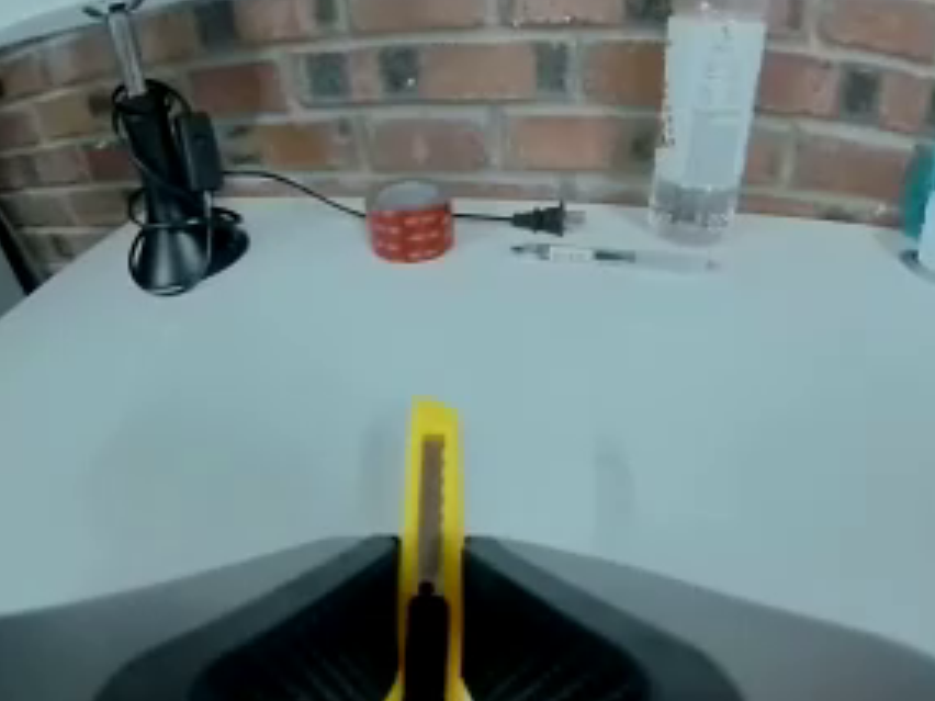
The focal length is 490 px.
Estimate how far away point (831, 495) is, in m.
0.173
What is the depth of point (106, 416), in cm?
24.6
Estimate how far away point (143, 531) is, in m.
0.188
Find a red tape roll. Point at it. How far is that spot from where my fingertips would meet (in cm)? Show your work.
Where the fingertips would meet: pixel (405, 529), depth ≈ 10.7 cm
Red tape roll: pixel (413, 212), depth ≈ 33.4 cm
Ahead = object depth - fingertip depth = 33.4 - 10.7 = 22.7 cm
Right of the fingertips ≈ -0.9 cm
Down from the fingertips ≈ -11.1 cm
Total distance = √(ahead² + right² + down²) = √(22.7² + (-0.9)² + (-11.1)²) = 25.3 cm
